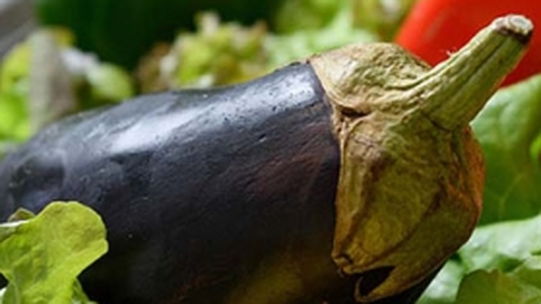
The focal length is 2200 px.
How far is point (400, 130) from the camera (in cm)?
54.1
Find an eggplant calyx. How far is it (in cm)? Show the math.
Position in the image: (410, 152)
Edges: (367, 301), (499, 18)
Apparent span = √((499 - 367)² + (301 - 18)²) = 312 px
Real span ≈ 7.7 cm
Depth = focal length × real span / apparent span = 2200 × 7.7 / 312 = 54.3 cm
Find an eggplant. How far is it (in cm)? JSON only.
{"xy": [266, 202], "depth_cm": 54.9}
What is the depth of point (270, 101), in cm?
56.0
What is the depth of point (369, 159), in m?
0.540
